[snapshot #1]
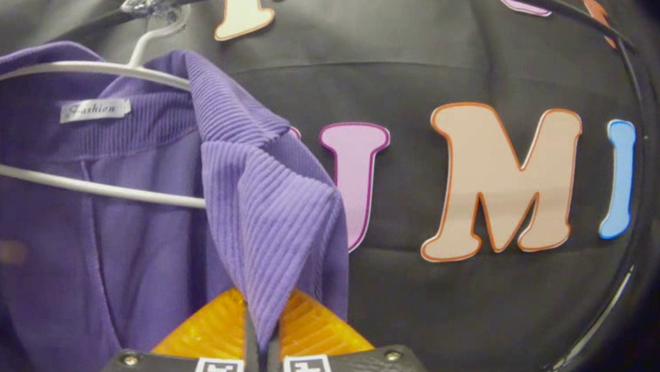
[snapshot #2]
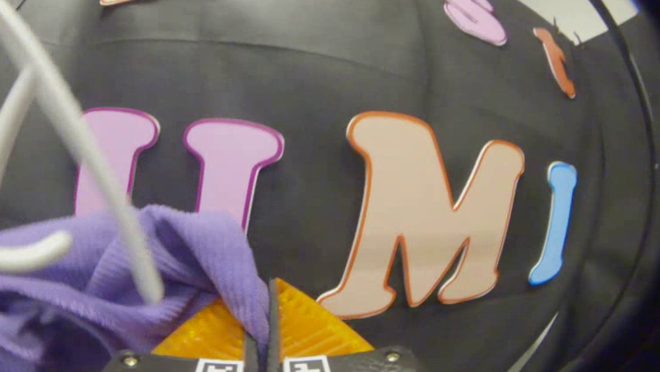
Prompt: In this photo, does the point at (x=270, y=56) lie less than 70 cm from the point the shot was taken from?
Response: Yes

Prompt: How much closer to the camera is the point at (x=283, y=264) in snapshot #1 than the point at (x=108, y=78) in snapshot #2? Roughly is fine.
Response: 18 cm

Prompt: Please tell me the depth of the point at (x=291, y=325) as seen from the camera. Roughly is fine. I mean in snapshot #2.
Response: 10 cm

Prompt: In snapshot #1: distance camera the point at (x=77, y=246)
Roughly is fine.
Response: 13 cm

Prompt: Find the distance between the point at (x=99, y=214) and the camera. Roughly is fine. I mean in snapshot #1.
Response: 14 cm

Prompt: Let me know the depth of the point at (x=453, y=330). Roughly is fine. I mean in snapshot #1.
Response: 45 cm

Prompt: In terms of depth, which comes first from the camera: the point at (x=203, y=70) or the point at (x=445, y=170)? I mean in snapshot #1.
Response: The point at (x=203, y=70)

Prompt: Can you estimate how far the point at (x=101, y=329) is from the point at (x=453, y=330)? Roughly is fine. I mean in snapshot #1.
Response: 56 cm

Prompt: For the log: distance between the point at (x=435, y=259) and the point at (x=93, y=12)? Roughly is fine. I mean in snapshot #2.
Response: 73 cm

